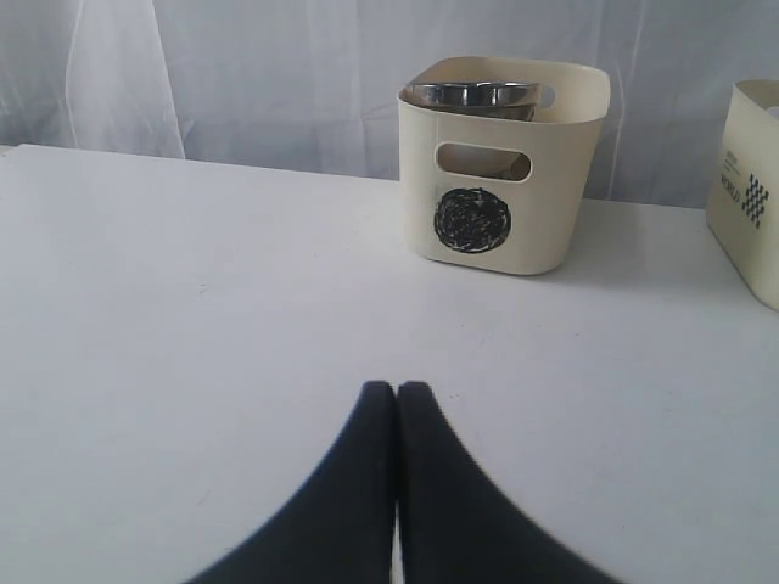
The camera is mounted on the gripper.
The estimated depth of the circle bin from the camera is 550 millimetres.
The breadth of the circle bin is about 180 millimetres.
